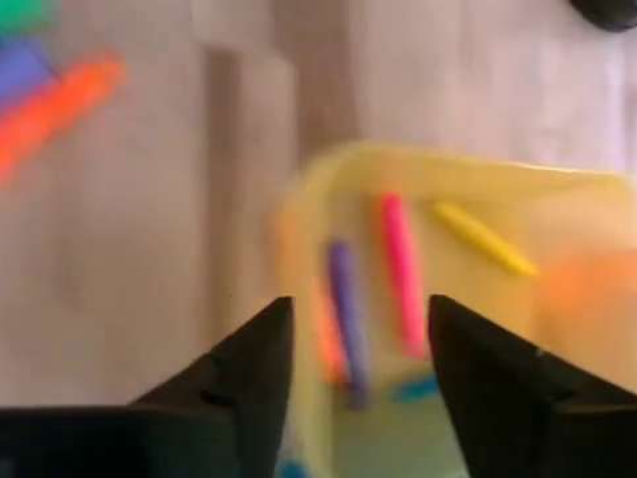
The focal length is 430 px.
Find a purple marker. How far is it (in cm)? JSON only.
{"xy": [341, 278], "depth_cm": 21.5}
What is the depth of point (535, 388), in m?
0.062
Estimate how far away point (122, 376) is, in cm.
17.7
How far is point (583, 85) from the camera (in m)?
0.300
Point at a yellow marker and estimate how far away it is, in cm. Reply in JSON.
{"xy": [474, 233], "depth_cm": 25.0}
